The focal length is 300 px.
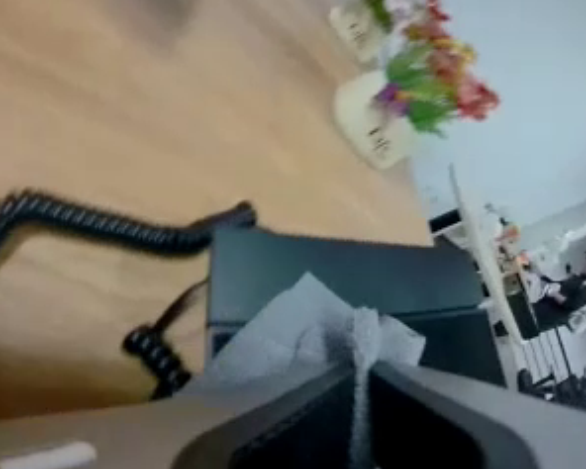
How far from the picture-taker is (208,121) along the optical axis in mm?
207

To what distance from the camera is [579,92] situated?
4.010 feet

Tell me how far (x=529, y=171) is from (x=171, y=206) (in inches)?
109.13

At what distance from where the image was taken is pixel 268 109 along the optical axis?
262 millimetres

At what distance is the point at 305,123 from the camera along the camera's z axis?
0.30 metres

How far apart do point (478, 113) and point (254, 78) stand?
24.6 cm

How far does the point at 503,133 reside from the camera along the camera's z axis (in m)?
1.63

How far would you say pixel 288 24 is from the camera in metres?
0.36

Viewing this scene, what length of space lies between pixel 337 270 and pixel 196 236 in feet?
0.25

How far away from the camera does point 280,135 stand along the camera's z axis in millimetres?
262

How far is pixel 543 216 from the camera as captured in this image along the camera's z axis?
2.68 m

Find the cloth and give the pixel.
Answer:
[305, 319]

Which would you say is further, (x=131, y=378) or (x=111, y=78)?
(x=111, y=78)

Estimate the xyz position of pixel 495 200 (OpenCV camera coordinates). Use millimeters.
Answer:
(1902, -306, 2390)

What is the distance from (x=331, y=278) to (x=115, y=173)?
4.88 inches

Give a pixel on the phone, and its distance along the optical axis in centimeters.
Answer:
[345,272], 15.7 centimeters

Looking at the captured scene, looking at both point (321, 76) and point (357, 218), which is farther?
point (321, 76)

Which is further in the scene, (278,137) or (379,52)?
(379,52)

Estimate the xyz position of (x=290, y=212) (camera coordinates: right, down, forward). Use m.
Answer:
(-0.003, -0.017, 0.237)
